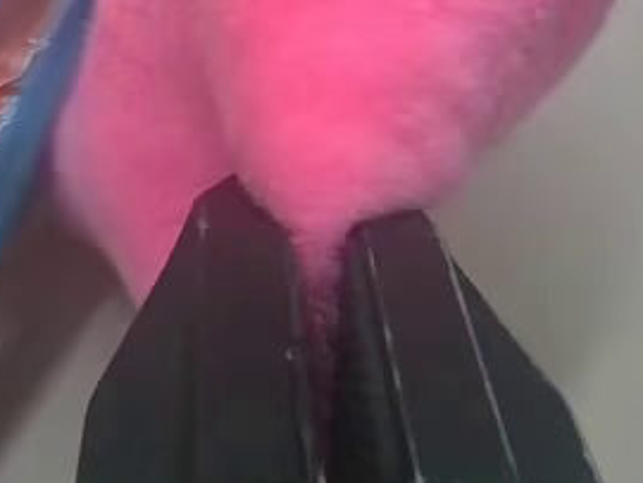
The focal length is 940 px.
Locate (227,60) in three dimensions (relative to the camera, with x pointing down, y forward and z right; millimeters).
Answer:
(-17, 85, -9)

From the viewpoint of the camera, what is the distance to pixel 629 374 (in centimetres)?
15.0

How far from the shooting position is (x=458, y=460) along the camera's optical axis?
0.063m

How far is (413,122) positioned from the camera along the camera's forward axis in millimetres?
77

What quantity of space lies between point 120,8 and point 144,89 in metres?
0.011

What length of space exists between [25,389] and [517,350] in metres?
0.095

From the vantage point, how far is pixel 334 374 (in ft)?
0.255

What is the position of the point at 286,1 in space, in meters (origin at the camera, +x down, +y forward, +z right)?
(-0.021, 0.082, -0.003)

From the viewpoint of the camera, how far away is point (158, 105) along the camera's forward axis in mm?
101

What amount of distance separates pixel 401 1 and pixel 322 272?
0.024 meters

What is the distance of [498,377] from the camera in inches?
2.69

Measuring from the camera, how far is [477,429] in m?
0.065

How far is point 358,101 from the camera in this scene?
7.7 centimetres

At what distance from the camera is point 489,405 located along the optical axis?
6.7cm

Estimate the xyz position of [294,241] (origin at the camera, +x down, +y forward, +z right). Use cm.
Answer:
(0.0, 7.8, -0.2)
